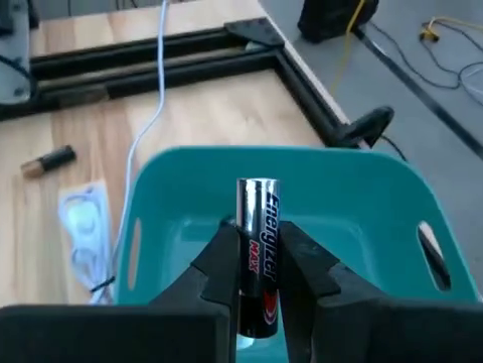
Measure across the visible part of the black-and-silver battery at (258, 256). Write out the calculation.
True span ≈ 4.5 cm
Opposite edges: (258, 178), (258, 337)
Span in pixels = 337 - 178 = 159 px
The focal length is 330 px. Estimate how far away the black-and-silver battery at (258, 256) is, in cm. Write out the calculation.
Distance = focal length · true span / span in pixels = 330 · 4.5 / 159 = 9.3 cm
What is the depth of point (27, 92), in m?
0.34
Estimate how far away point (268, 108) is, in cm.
37.1
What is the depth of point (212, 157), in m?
0.24
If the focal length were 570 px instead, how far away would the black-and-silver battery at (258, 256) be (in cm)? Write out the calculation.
Distance = focal length · true span / span in pixels = 570 · 4.5 / 159 = 16.1 cm
